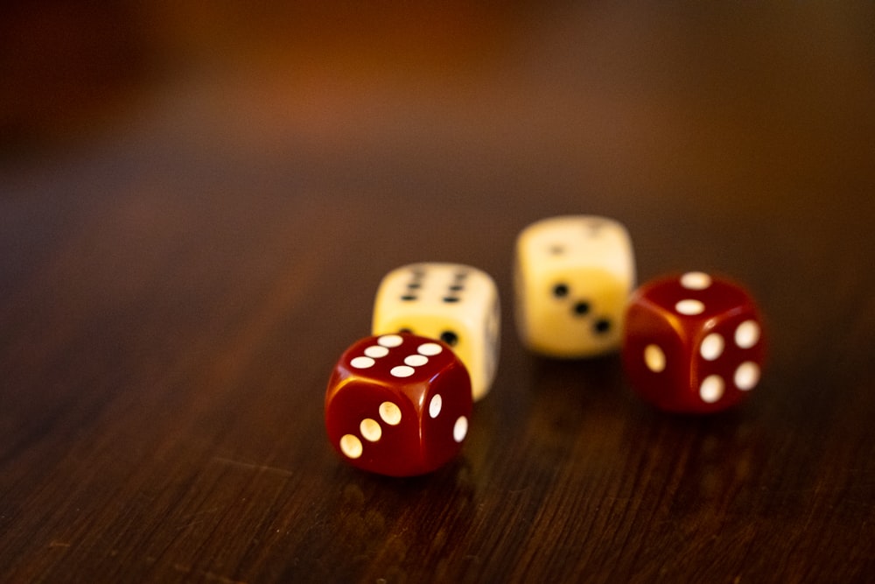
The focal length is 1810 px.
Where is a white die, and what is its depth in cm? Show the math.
Location: (573, 285)
Endpoints: (563, 355), (582, 215)
Span in pixels = √((582 - 563)² + (355 - 215)²) = 141 px
Actual span ≈ 2.0 cm
Distance from the camera = focal length · actual span / span in pixels = 1810 · 2.0 / 141 = 25.7 cm
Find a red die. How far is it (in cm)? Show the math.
Location: (397, 404)
Endpoints: (325, 424), (469, 385)
Span in pixels = √((469 - 325)² + (424 - 385)²) = 149 px
Actual span ≈ 1.9 cm
Distance from the camera = focal length · actual span / span in pixels = 1810 · 1.9 / 149 = 23.1 cm
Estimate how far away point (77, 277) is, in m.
0.288
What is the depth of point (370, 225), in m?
0.306
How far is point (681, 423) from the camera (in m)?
0.243
